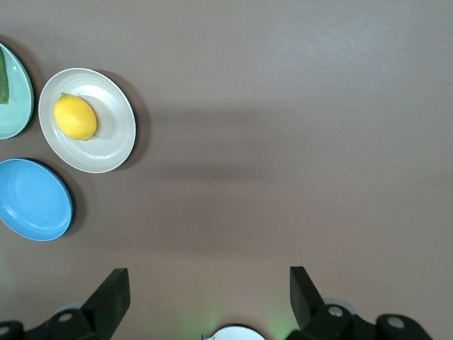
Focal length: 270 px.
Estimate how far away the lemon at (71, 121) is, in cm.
48.5
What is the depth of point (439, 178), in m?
0.46
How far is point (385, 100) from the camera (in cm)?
43.9
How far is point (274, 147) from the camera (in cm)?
49.5
